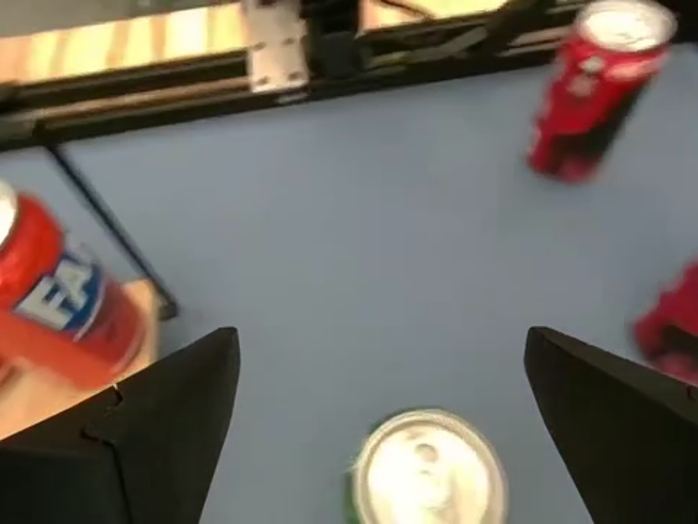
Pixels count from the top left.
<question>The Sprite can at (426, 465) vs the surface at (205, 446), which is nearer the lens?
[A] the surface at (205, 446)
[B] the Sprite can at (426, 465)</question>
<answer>A</answer>
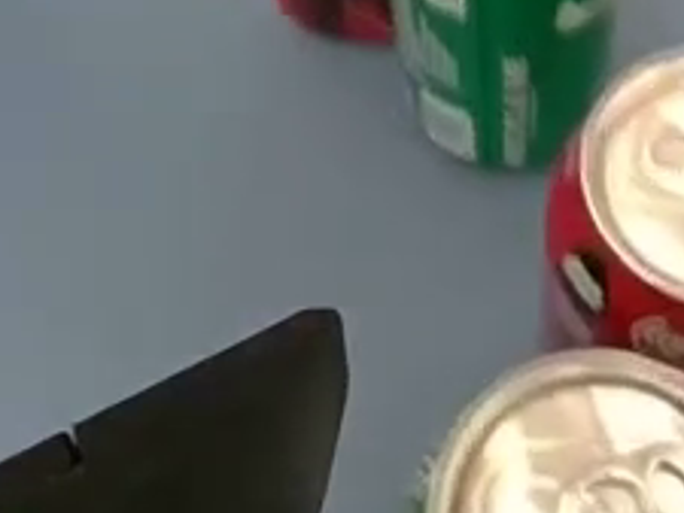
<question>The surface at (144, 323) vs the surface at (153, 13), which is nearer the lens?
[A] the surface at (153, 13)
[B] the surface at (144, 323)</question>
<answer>B</answer>
